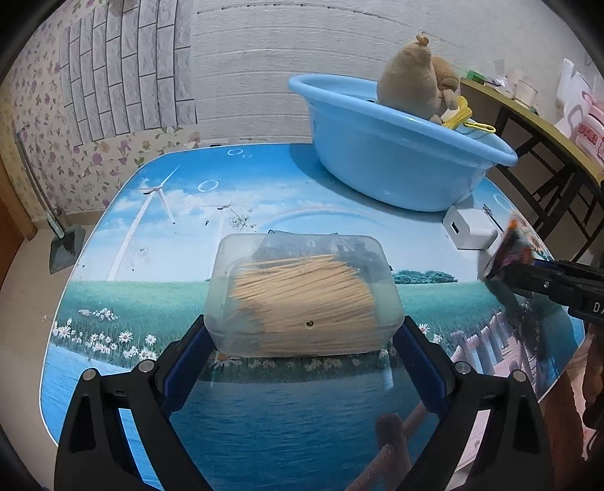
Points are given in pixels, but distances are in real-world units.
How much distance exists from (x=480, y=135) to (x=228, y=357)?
1.152ft

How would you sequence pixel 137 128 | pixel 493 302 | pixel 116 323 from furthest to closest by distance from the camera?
pixel 137 128, pixel 493 302, pixel 116 323

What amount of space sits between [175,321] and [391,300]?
4.67 inches

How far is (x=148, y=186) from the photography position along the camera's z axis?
0.691ft

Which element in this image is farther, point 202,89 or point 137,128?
point 137,128

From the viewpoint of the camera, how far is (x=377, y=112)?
0.377ft

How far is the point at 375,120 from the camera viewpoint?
0.129m

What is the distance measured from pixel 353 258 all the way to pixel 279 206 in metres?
0.102

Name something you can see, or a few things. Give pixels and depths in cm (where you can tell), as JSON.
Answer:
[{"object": "basin", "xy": [378, 170], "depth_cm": 16.9}, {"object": "packet", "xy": [515, 246]}]

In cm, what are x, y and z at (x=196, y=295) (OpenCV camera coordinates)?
(-6.6, 2.6, 13.1)

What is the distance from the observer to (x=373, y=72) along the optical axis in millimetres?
534

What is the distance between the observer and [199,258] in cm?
15.1

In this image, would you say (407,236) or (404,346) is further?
(407,236)

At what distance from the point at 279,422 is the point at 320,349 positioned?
4.3cm

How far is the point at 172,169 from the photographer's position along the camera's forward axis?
0.234 m

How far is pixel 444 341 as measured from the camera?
120 millimetres

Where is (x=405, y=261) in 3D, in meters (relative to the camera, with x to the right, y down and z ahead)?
(0.077, 0.006, 0.162)

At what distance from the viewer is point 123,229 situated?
0.164 meters
